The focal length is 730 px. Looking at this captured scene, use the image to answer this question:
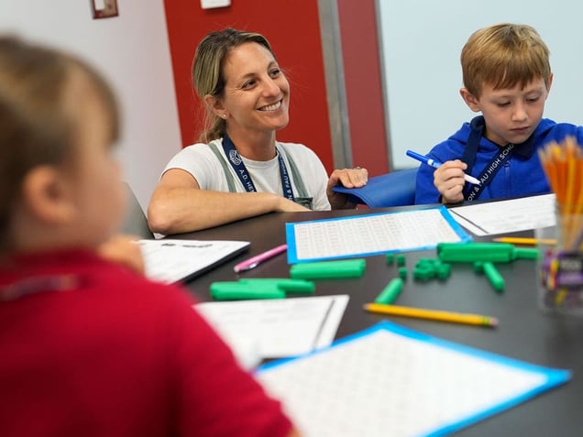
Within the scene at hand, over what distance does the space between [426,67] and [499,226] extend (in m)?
1.97

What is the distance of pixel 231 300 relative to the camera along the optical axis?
118 cm

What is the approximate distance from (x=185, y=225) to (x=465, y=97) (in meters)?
0.90

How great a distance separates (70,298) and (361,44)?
9.94 feet

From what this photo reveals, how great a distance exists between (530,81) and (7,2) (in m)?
2.00

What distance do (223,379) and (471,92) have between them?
5.40 ft

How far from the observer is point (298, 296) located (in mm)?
1167

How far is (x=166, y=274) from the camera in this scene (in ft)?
4.30

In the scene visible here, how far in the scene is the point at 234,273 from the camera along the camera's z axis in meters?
1.32

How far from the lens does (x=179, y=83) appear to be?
3.79 metres

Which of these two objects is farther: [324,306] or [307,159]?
[307,159]

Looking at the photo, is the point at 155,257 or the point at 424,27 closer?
the point at 155,257

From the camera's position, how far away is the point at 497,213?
1.53 m

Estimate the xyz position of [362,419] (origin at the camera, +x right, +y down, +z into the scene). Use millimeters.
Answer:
(72, 205, 751)

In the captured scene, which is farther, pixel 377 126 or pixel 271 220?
pixel 377 126

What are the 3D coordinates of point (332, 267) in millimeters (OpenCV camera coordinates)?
(68, 83, 1237)

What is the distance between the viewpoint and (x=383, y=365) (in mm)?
869

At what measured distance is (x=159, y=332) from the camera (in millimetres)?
542

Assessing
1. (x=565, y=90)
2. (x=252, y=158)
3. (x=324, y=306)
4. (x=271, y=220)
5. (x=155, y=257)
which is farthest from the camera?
(x=565, y=90)

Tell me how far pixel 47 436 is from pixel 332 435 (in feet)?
1.01

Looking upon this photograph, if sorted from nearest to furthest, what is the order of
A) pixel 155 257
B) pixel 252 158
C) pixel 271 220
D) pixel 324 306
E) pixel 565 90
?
pixel 324 306
pixel 155 257
pixel 271 220
pixel 252 158
pixel 565 90

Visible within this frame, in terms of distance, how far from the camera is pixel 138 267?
0.72 metres

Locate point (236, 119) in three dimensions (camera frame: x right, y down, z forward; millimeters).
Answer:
(-165, -294, 2166)
